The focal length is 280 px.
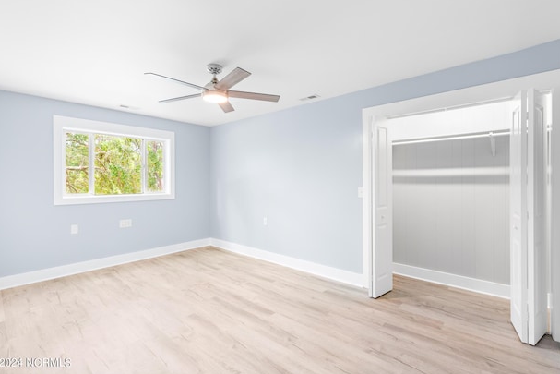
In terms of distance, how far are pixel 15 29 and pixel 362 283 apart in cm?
415

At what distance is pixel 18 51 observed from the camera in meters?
2.50

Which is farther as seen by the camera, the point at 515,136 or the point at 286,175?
the point at 286,175

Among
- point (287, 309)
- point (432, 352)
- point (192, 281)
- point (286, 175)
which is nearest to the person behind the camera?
point (432, 352)

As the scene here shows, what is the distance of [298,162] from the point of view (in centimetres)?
429

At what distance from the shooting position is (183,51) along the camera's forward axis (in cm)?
250

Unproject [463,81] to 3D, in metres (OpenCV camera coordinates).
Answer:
(1.84, -1.06, 2.76)

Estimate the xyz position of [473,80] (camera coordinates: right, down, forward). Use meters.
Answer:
(1.90, -1.04, 2.70)

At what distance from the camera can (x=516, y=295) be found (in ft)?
7.96

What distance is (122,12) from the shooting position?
193 cm

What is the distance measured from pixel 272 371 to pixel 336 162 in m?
2.58

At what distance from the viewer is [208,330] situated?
2.57 m

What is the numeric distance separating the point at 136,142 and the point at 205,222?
200cm

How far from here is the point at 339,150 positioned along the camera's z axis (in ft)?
12.4

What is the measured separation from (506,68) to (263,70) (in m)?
2.31

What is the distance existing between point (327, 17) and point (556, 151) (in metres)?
2.11

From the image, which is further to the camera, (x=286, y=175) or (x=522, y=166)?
(x=286, y=175)

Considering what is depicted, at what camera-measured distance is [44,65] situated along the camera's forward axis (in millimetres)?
2803

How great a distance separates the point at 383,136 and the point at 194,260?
11.7 feet

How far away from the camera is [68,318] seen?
280 cm

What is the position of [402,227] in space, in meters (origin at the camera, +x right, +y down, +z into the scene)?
(1.78, 0.59, 4.01)

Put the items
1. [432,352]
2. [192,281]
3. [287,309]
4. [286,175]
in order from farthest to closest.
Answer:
[286,175]
[192,281]
[287,309]
[432,352]

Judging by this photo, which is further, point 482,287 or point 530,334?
point 482,287
